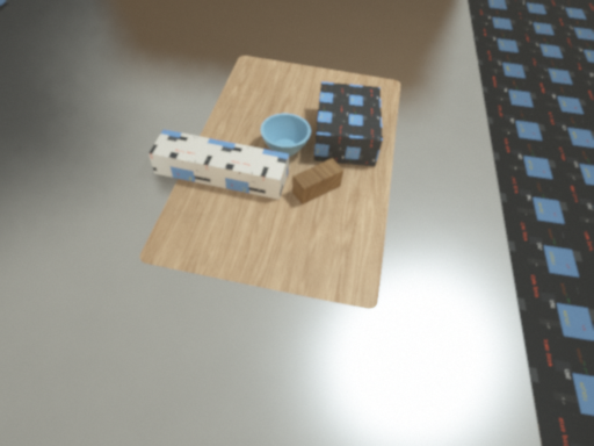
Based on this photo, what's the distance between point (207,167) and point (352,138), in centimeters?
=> 24.9 cm
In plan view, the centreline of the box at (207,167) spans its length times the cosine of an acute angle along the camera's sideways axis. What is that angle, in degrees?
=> 13 degrees
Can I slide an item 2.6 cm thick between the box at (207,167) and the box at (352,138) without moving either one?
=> yes
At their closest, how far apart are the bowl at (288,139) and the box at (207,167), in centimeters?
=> 1.6 cm
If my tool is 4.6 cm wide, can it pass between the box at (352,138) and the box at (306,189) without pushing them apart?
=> no
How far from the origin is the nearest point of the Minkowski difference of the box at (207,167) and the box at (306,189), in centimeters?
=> 1.6 cm
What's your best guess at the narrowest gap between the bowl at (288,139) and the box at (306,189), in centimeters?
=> 5.2 cm
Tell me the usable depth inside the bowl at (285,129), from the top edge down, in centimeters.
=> 4.1 cm
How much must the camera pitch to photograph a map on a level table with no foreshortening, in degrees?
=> 37 degrees
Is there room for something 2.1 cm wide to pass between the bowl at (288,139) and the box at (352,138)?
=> no
